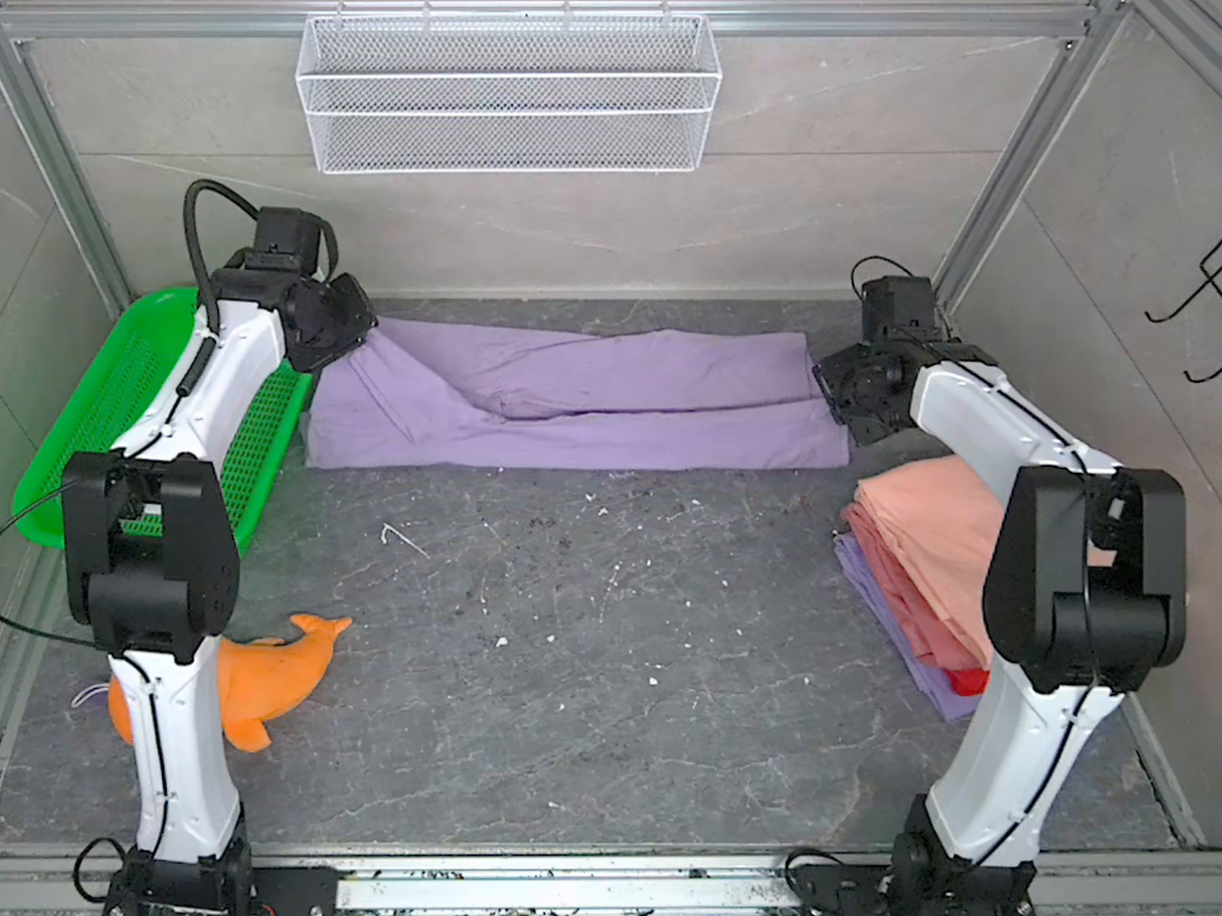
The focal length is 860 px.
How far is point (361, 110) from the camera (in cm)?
89.9
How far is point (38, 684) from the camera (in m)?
0.888
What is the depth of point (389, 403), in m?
1.009
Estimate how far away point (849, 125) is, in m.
1.056
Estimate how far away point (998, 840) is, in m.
0.625
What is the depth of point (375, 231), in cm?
116.7
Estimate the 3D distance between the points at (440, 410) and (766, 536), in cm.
40.5
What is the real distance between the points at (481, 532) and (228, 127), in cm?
57.9
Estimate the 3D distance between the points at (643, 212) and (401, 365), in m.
0.398
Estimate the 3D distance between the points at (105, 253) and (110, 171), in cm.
12.1
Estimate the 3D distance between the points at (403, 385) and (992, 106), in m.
0.785
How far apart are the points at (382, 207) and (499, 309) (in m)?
0.214
